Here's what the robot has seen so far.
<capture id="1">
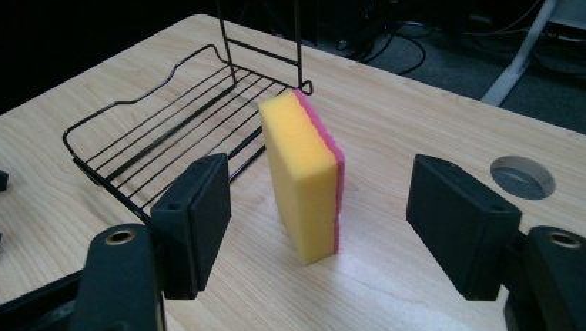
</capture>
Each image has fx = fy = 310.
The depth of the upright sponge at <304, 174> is 15.9 centimeters.
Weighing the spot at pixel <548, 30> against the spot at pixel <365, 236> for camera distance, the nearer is the spot at pixel <365, 236>.
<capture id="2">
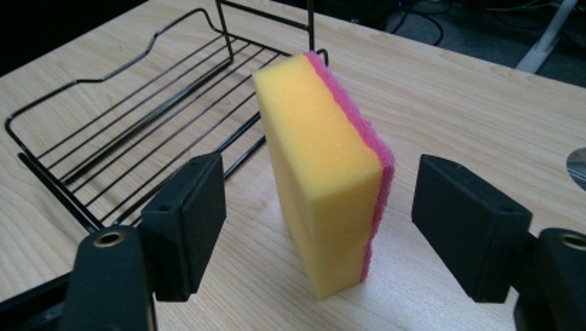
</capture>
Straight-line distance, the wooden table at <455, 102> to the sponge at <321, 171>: 21.6 centimeters.
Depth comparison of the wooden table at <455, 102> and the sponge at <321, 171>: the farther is the wooden table.
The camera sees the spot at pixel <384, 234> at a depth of 19.4 centimeters.
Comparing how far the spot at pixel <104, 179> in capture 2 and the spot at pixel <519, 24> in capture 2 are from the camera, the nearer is the spot at pixel <104, 179> in capture 2.
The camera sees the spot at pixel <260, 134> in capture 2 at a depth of 25.9 centimeters.
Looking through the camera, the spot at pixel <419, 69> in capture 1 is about 147.8 centimeters away.
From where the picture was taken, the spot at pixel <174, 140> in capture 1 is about 34.2 centimeters away.
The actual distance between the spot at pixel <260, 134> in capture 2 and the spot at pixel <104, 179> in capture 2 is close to 12.9 centimeters.
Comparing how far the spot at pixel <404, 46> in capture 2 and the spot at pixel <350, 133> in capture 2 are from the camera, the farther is the spot at pixel <404, 46> in capture 2.
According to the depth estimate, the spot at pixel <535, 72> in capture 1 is 142.8 centimeters from the camera.
